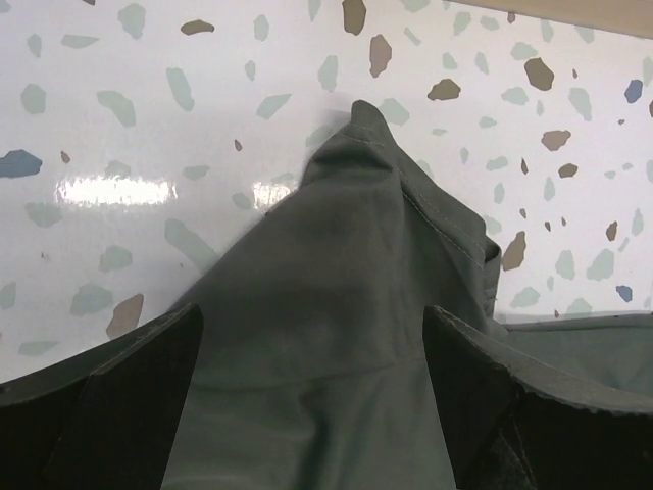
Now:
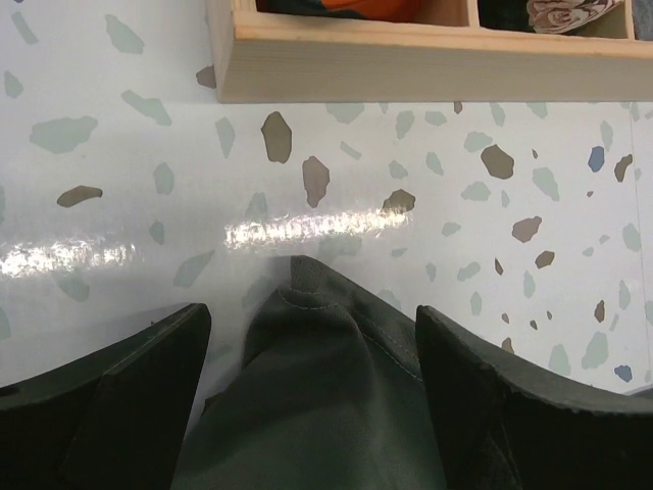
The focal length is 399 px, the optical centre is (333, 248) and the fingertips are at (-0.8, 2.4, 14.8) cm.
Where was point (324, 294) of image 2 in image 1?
[375, 135]
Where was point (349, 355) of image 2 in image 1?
[386, 194]
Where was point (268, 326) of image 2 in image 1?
[325, 159]
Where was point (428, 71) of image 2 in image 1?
out of view
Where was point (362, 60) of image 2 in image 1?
out of view
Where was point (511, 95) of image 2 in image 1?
[561, 15]
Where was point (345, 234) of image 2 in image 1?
[396, 105]
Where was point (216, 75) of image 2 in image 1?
out of view
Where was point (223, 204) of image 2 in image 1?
[304, 59]
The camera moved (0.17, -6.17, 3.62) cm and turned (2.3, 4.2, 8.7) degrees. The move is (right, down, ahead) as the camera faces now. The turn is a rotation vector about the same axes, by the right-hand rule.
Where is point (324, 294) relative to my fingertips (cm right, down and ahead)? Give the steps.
Match in image 1: (375, 135)
Lens distortion: small
With the camera's turn undone = (375, 135) rotated by (-2.3, -4.2, -8.7) degrees = (329, 150)
Shift in y = 150 - 294 = -144 px
Pixels from centre = 150 - 248 = -98 px
Depth = (focal length * move down - pixels from centre * move ahead) / shift = (399 * (-6.17) - (-98) * 3.62) / (-144) = (-2461.83 - (-354.76)) / (-144) = -2107.07 / (-144) = 14.6 cm
Right of the camera = (x - centre x) * depth / focal length = (324 - 333) * 14.6 / 399 = -0.3 cm
Down from the camera = (y - centre y) * depth / focal length = (294 - 248) * 14.6 / 399 = 1.7 cm
Offset = (right, down, depth) - fingertips = (-0.3, 1.7, 14.6) - (-0.8, 2.4, 14.8) = (0.5, -0.7, -0.2) cm
Would closing now pinch that exact spot? yes
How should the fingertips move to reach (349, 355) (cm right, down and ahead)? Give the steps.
Match in image 1: (386, 194)
Lens distortion: small
With the camera's turn undone = (386, 194) rotated by (-2.3, -4.2, -8.7) degrees = (349, 205)
Shift in y = 205 - 355 = -150 px
Pixels from centre = 205 - 248 = -43 px
Depth = (focal length * move down - pixels from centre * move ahead) / shift = (399 * (-6.17) - (-43) * 3.62) / (-150) = (-2461.83 - (-155.66)) / (-150) = -2306.17 / (-150) = 15.4 cm
Right of the camera = (x - centre x) * depth / focal length = (349 - 333) * 15.4 / 399 = 0.6 cm
Down from the camera = (y - centre y) * depth / focal length = (355 - 248) * 15.4 / 399 = 4.1 cm
Offset = (right, down, depth) - fingertips = (0.6, 4.1, 15.4) - (-0.8, 2.4, 14.8) = (1.4, 1.7, 0.6) cm
Would closing now pinch that exact spot? maybe
